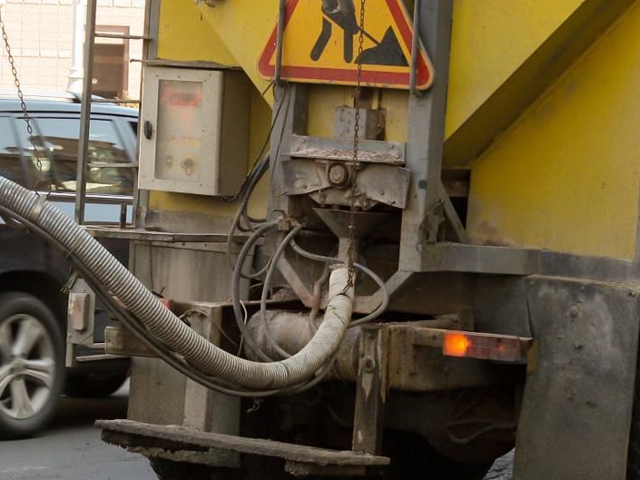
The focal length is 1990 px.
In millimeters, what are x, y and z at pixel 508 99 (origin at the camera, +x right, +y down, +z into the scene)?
(704, -525, 7463)

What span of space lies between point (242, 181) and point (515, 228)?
1284 mm

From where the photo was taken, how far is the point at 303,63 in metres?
7.79

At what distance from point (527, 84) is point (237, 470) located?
2.21 meters

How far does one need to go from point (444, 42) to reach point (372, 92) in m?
0.38

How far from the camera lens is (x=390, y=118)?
7595mm

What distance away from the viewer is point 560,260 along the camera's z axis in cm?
756

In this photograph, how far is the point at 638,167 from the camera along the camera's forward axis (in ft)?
24.2

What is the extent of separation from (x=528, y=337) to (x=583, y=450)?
0.47 metres

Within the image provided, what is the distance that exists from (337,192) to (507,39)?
2.94ft

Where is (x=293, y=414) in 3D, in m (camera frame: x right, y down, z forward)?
(-0.11, 0.72, 8.17)

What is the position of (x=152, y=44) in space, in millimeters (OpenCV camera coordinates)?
(-723, -845, 8549)

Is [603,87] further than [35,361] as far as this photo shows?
No

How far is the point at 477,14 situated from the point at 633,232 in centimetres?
100

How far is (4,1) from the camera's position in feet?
183

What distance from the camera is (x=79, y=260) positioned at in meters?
6.85

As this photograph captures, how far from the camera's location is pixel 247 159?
27.5ft

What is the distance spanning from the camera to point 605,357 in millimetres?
7402

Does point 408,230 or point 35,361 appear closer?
point 408,230

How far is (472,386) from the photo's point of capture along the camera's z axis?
767cm
